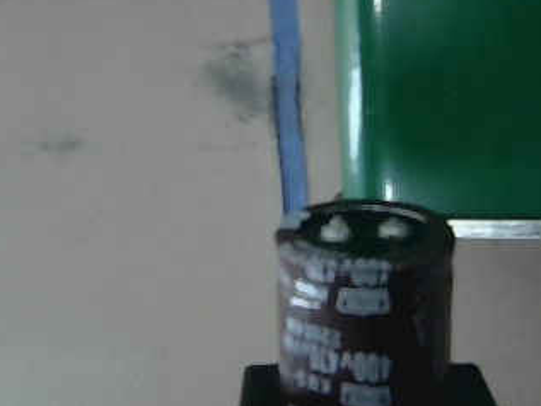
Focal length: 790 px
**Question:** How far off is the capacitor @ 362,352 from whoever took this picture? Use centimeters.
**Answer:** 12.4 centimeters.

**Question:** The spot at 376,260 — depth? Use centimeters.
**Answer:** 12.1 centimeters.

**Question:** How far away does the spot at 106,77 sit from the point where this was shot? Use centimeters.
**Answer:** 29.7 centimeters.

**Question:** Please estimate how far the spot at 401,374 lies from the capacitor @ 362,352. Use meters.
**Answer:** 0.008 meters.

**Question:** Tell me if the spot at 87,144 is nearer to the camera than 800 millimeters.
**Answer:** Yes.

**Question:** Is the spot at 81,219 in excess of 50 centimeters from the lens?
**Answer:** No.

